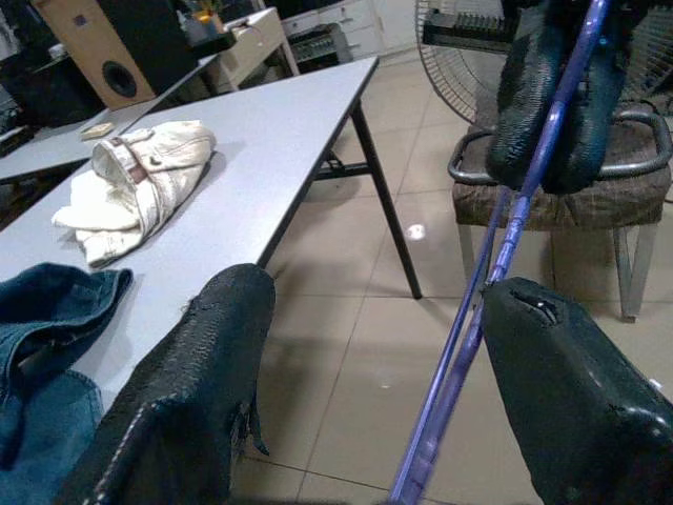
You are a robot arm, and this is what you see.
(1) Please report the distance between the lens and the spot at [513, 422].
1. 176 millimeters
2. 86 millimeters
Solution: 2
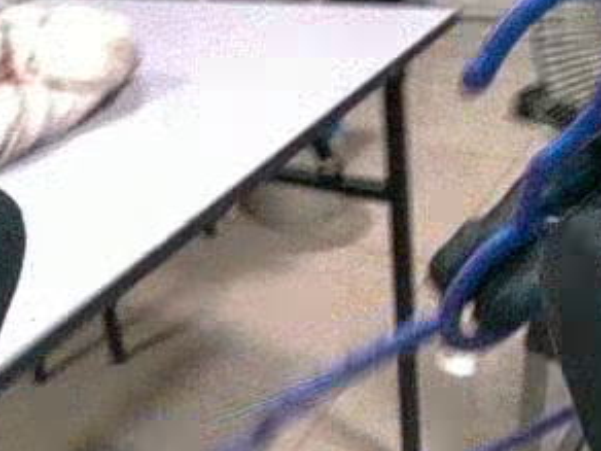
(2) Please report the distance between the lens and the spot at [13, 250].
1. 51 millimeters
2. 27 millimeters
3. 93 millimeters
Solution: 3
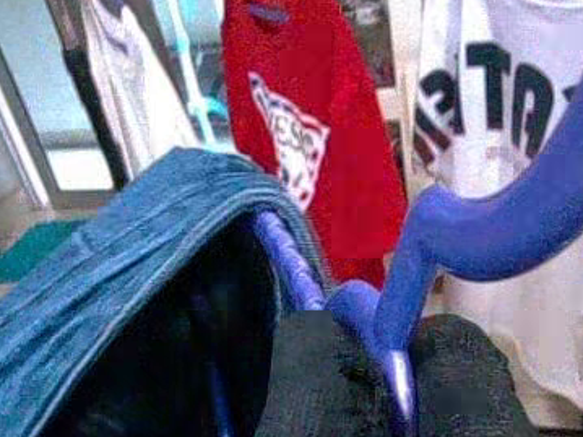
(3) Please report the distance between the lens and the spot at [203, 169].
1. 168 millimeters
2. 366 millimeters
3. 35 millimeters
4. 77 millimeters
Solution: 1
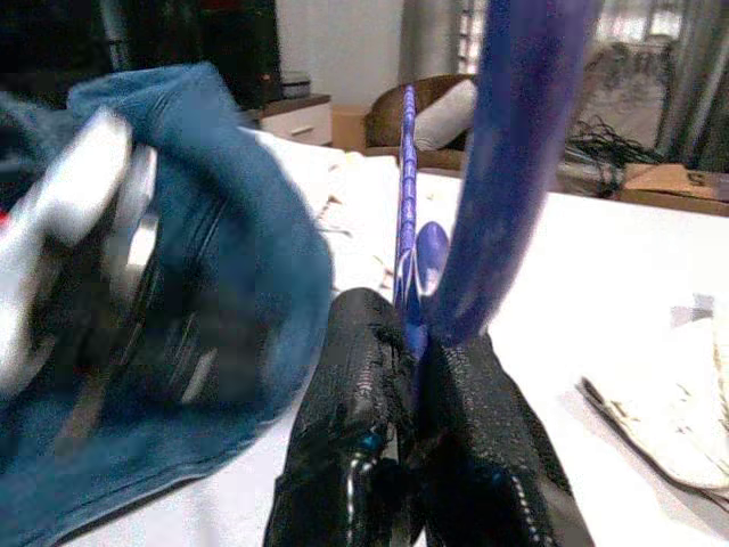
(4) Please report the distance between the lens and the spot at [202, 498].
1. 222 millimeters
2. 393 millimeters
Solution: 1
